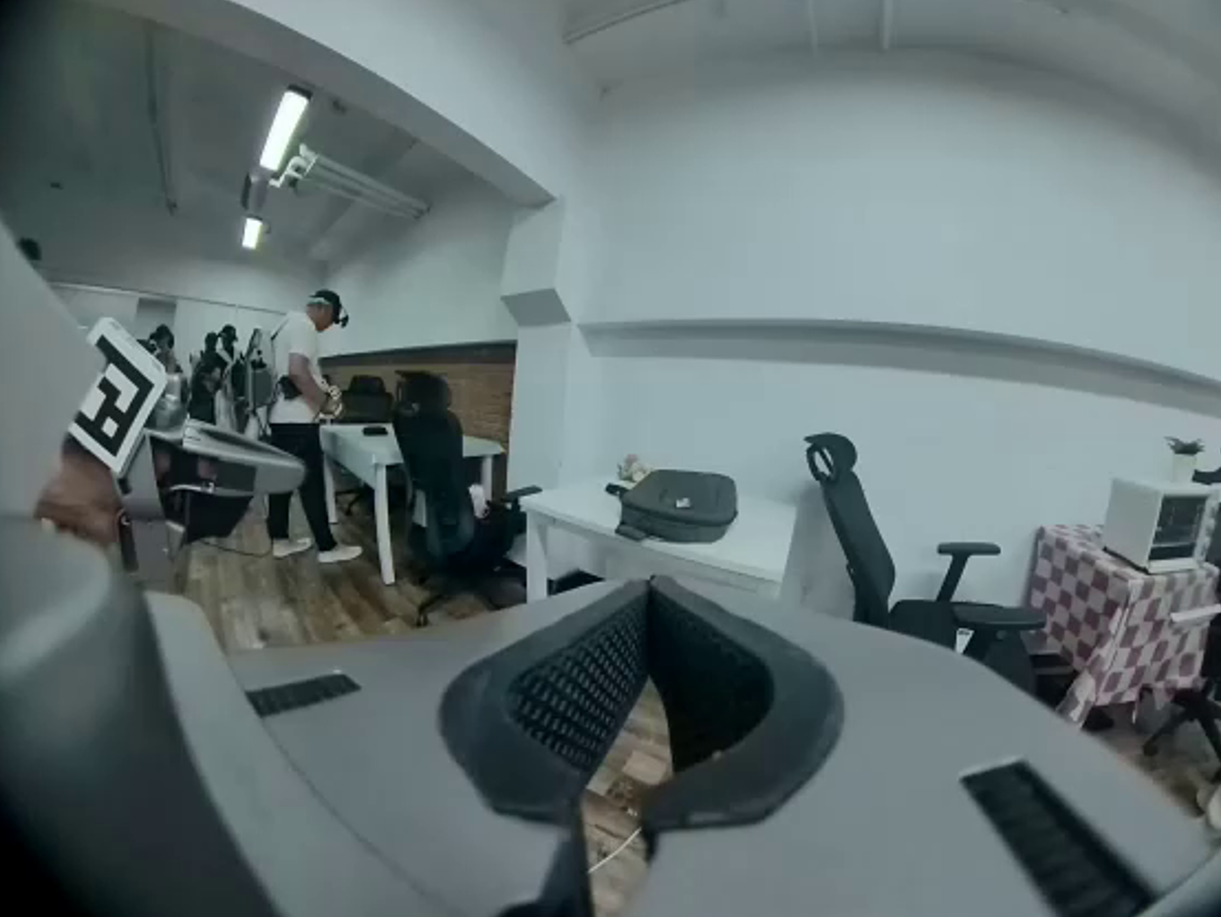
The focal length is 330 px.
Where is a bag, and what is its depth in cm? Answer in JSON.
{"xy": [662, 510], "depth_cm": 82.1}
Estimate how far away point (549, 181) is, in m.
1.466
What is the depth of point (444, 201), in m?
2.394
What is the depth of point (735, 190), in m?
1.328
